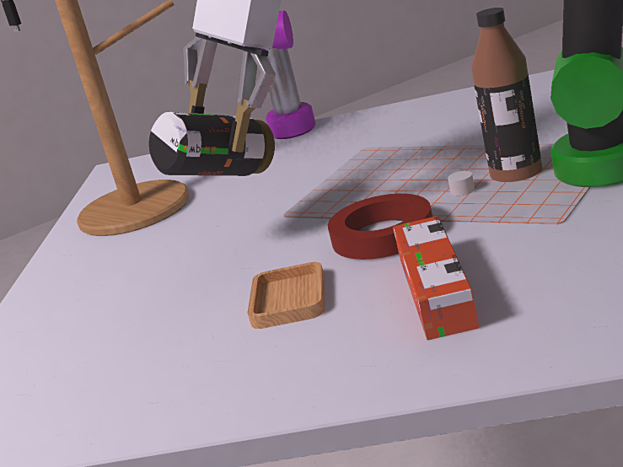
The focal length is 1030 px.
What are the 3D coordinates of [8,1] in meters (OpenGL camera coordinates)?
(-0.408, 0.312, -1.381)

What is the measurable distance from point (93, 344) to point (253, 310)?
0.177 meters

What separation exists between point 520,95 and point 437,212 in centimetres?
15.9

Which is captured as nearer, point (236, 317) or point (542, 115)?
point (236, 317)

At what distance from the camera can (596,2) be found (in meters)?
1.049

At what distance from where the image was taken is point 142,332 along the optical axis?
41.54 inches

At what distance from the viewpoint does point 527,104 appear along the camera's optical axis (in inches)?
45.42

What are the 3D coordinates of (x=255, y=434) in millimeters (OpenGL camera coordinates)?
(-46, -164, -838)

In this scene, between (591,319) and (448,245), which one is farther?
(448,245)

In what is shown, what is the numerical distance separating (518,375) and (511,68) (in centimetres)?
42.6

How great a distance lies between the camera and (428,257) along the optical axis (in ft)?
3.173

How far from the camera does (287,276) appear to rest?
1083 millimetres

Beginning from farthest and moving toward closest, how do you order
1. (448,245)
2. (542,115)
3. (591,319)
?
(542,115), (448,245), (591,319)

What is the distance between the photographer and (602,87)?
107.2 cm

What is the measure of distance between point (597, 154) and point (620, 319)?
28.8 centimetres

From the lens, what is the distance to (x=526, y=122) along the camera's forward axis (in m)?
1.158

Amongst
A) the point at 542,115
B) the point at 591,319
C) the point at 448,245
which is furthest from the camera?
the point at 542,115

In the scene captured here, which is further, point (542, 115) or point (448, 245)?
point (542, 115)

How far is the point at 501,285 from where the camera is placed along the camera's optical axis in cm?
97.1

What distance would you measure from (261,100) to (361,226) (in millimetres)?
183

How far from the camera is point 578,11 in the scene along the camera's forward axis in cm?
106.1

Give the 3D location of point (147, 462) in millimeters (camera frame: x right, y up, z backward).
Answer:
(-136, -189, -851)

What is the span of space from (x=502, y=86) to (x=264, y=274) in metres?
0.336
